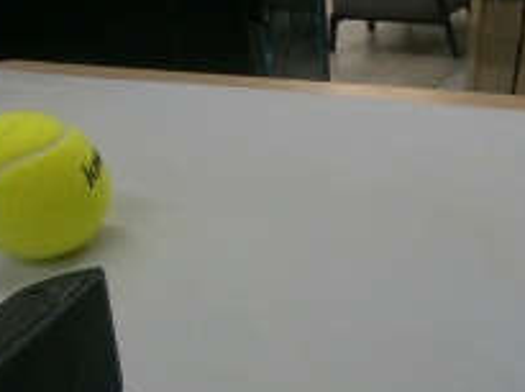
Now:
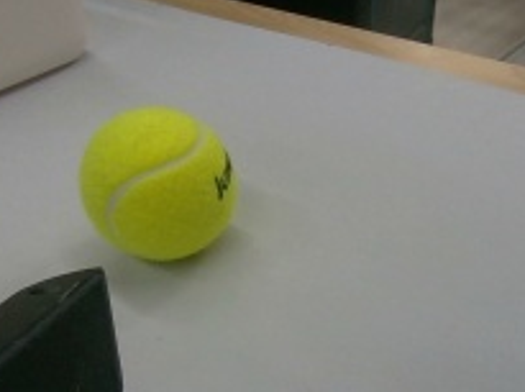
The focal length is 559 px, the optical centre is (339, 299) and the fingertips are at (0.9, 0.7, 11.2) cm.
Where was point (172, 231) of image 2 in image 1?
[45, 219]
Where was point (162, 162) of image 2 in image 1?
[26, 152]
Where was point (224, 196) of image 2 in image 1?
[94, 185]
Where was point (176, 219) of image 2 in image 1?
[47, 205]
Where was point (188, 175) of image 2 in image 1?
[53, 162]
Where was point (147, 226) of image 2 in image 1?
[18, 215]
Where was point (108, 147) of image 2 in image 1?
out of view
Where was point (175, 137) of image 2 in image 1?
[37, 130]
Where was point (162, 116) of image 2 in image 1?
[24, 115]
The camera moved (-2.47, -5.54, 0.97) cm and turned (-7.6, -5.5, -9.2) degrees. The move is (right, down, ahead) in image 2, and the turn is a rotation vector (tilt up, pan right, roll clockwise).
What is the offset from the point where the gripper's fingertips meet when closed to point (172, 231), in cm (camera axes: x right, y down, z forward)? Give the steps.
Same point in image 1: (45, 219)
Lens distortion: small
With the camera's turn undone = (45, 219) rotated by (7.6, 5.5, 9.2) degrees = (124, 105)
Parallax in y = 105 - 231 = -126 px
Pixels from centre = 105 - 299 = -194 px
Depth = (focal length * move down - pixels from centre * move ahead) / parallax = (559 * (-5.54) - (-194) * 0.97) / (-126) = (-3096.86 - (-188.18)) / (-126) = -2908.68 / (-126) = 23.1 cm
Right of the camera = (x - centre x) * depth / focal length = (172 - 339) * 23.1 / 559 = -6.9 cm
Down from the camera = (y - centre y) * depth / focal length = (231 - 299) * 23.1 / 559 = -2.8 cm
Offset = (right, down, depth) - fingertips = (-6.9, -2.8, 23.1) - (0.9, 0.7, 11.2) = (-7.8, -3.5, 11.9) cm
Between the fingers? no
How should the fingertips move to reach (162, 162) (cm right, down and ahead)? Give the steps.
Same point in image 1: (26, 152)
Lens distortion: small
With the camera's turn undone = (26, 152) rotated by (7.6, 5.5, 9.2) degrees = (112, 33)
Parallax in y = 33 - 162 = -129 px
Pixels from centre = 33 - 299 = -266 px
Depth = (focal length * move down - pixels from centre * move ahead) / parallax = (559 * (-5.54) - (-266) * 0.97) / (-129) = (-3096.86 - (-258.02)) / (-129) = -2838.84 / (-129) = 22.0 cm
Right of the camera = (x - centre x) * depth / focal length = (162 - 339) * 22.0 / 559 = -7.0 cm
Down from the camera = (y - centre y) * depth / focal length = (162 - 299) * 22.0 / 559 = -5.4 cm
Offset = (right, down, depth) - fingertips = (-7.0, -5.4, 22.0) - (0.9, 0.7, 11.2) = (-7.9, -6.1, 10.8) cm
Between the fingers? no
